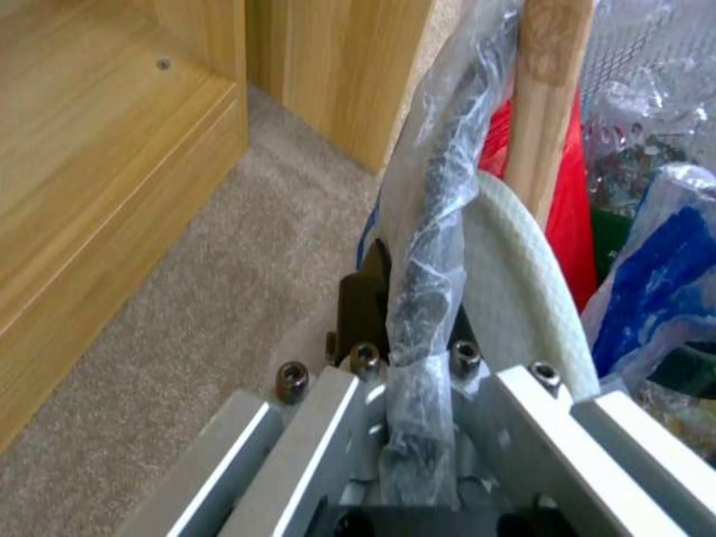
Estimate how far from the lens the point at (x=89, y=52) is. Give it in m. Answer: 0.367
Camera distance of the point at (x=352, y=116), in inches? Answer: 18.9
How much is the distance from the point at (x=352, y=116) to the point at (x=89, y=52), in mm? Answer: 292
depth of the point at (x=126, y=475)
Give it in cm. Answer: 31.2
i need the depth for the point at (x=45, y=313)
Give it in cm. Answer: 28.1
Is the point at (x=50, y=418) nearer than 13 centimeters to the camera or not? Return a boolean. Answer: False
